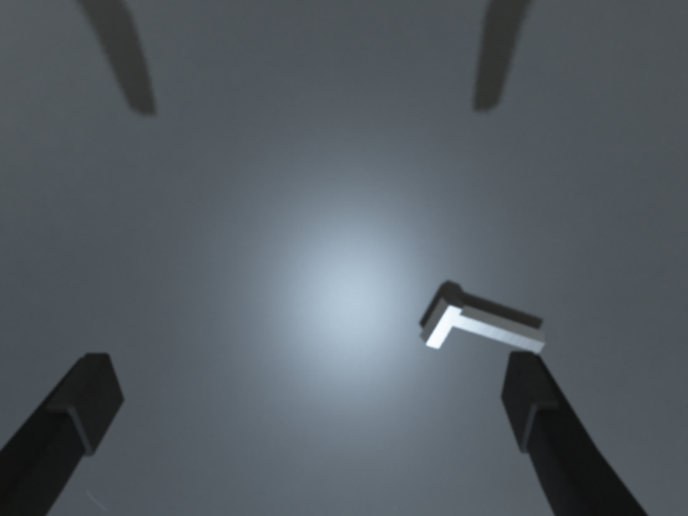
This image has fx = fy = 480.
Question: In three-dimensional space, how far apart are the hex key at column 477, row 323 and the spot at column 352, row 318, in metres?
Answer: I get 0.047 m.

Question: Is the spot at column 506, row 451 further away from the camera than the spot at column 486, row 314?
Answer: Yes

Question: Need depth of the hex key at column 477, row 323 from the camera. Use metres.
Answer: The depth is 0.173 m.

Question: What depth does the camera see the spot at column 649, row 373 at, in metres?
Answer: I'd estimate 0.196 m.

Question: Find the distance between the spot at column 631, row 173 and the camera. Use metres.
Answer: It's 0.154 m away.

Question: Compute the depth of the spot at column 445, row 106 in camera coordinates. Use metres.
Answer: Around 0.145 m.

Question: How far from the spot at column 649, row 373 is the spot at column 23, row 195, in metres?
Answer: The distance is about 0.246 m.

